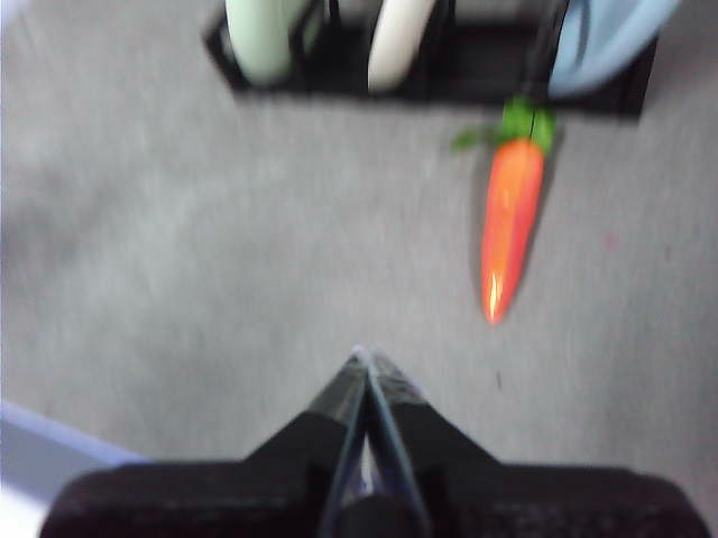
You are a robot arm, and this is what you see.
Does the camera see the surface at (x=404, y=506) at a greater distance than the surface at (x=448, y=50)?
no
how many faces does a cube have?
a cube has six faces.
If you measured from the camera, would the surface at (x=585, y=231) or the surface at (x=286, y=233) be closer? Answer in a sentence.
The surface at (x=585, y=231) is closer.
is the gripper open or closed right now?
the gripper looks closed, with its fingertips together.
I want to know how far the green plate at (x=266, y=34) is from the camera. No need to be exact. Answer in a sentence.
I'd say 17 in.
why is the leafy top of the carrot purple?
it's green, not purple
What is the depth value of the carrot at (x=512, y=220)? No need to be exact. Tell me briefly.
14 in from the camera.
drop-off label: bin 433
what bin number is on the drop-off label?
the drop-off label says bin 433.
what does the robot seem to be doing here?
it's hard to say for sure, but it may be about to pick up the toy carrot near the rack.
